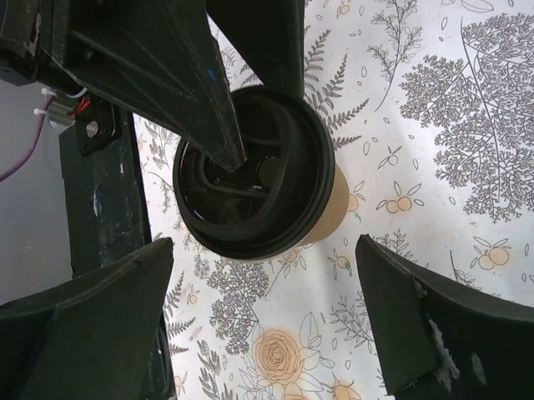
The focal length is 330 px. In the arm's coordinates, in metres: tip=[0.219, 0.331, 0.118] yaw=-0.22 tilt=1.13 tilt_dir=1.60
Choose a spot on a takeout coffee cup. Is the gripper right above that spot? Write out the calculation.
Takeout coffee cup: at (284, 202)
Going straight down, the gripper lands at: (264, 245)
Gap right in the picture ≈ 0.015 m
Gap up in the picture ≈ 0.017 m
Picture right, in the arm's axes = (cos(yaw), sin(yaw)) = (cos(-0.22), sin(-0.22)) = (0.976, -0.218)
Picture up, in the arm's axes = (-sin(yaw), cos(yaw)) = (0.218, 0.976)
Move = gap right * picture right + gap up * picture up = 0.015 * (0.976, -0.218) + 0.017 * (0.218, 0.976) = (0.018, 0.013) m
Target = tip + move = (0.219, 0.331) + (0.018, 0.013) = (0.237, 0.344) m
Length of the move = sqrt(0.018^2 + 0.013^2) = 0.022 m
Lined up (within 0.02 m)? 0.022 >= 0.02, so no
